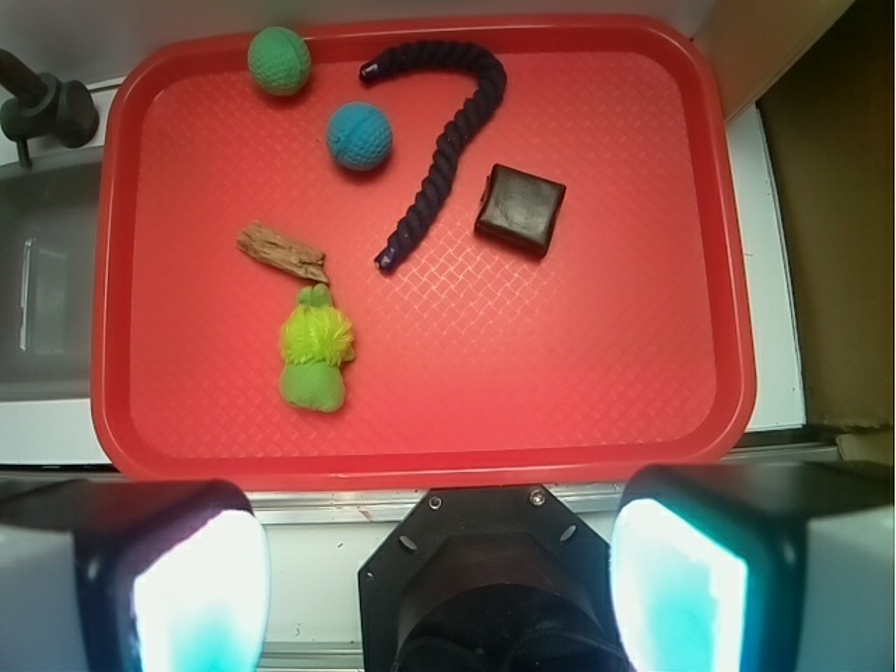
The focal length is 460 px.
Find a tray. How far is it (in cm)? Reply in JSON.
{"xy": [672, 419], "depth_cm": 27.8}
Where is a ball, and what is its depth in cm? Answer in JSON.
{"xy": [360, 136], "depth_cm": 26.8}
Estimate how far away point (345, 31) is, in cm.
30.1
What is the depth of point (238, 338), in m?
0.295
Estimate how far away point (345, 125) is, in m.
0.266
